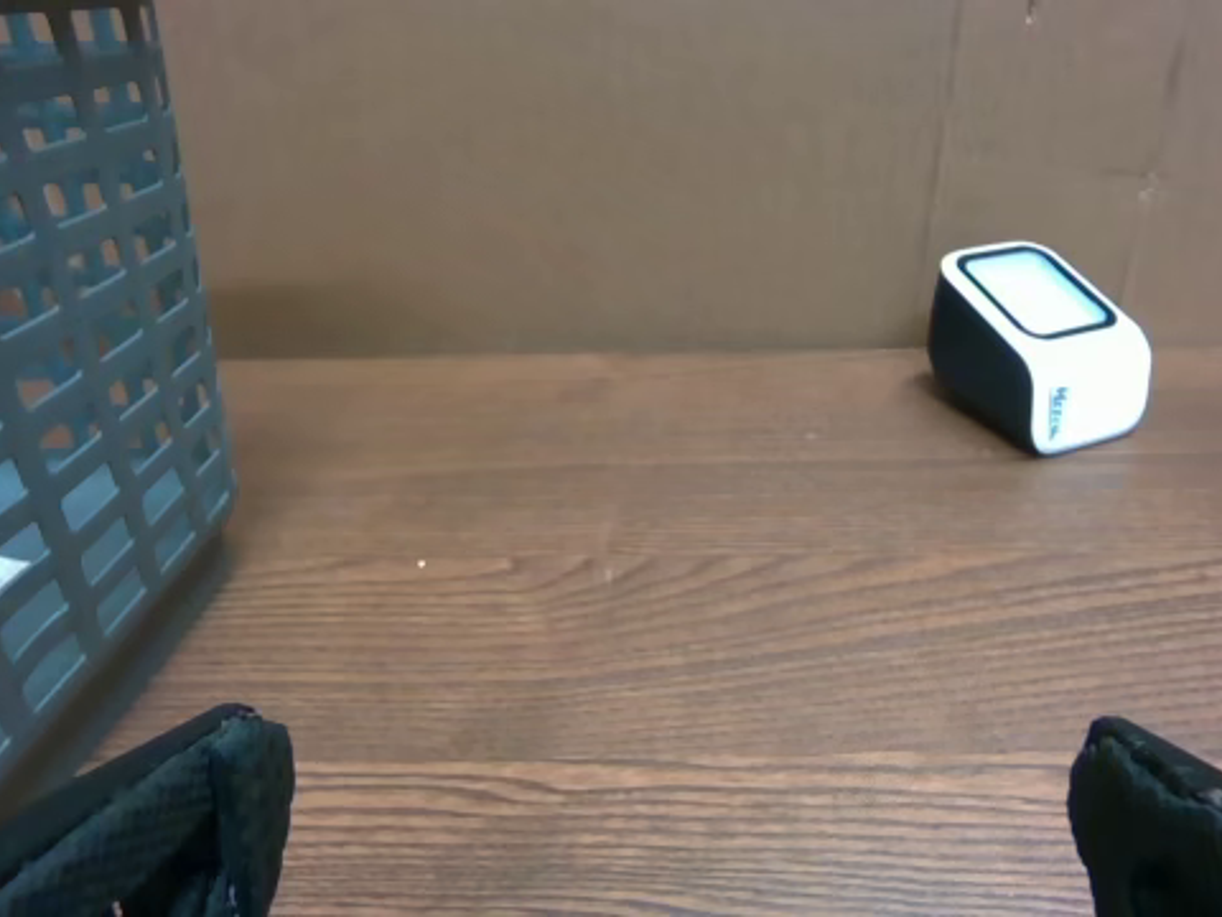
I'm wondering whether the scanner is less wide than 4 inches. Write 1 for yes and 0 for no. 0
